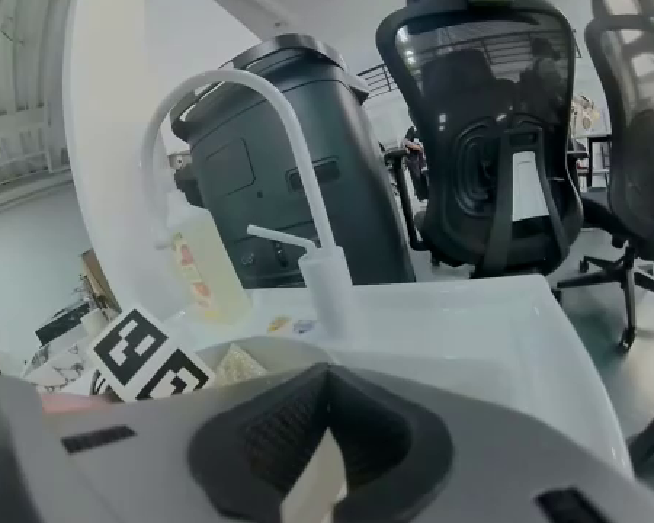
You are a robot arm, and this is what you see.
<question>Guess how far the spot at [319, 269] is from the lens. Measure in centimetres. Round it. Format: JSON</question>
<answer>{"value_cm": 25}</answer>
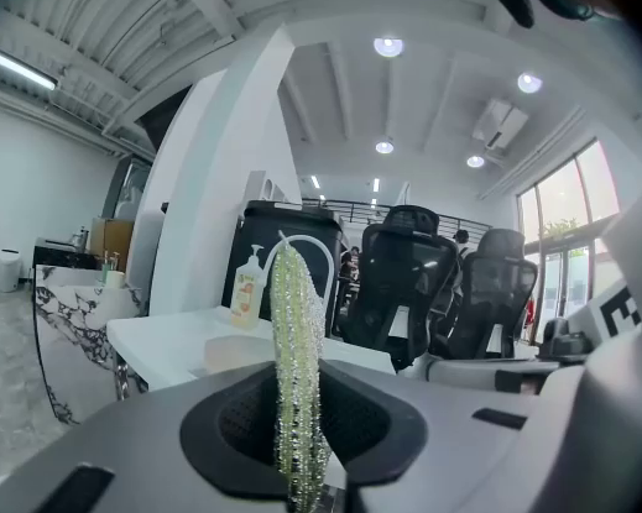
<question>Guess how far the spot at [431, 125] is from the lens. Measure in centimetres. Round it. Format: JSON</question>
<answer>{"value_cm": 425}</answer>
